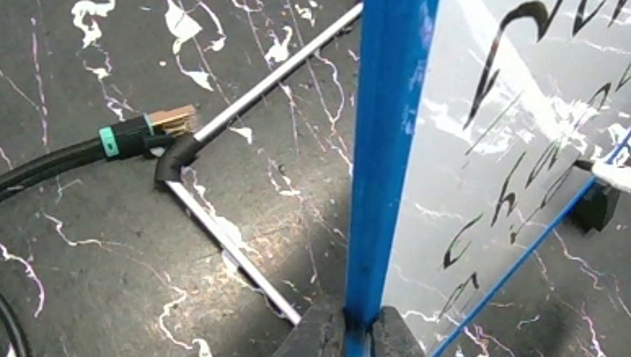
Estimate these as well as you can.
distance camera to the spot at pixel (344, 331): 14 centimeters
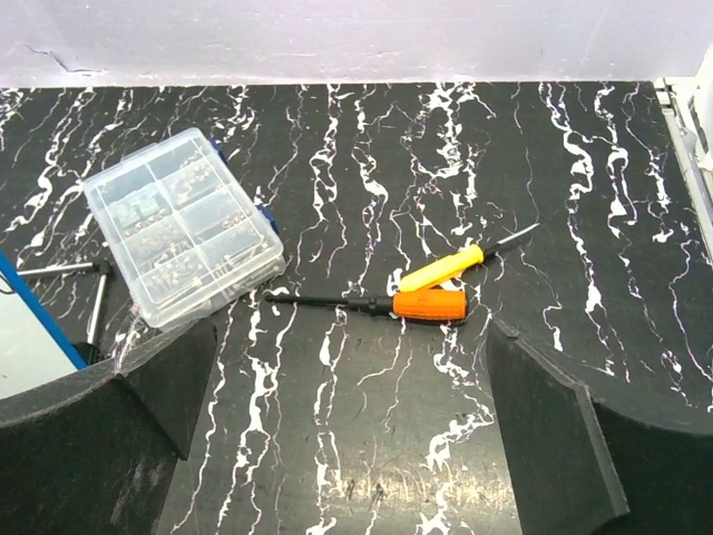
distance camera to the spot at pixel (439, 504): 35 centimeters
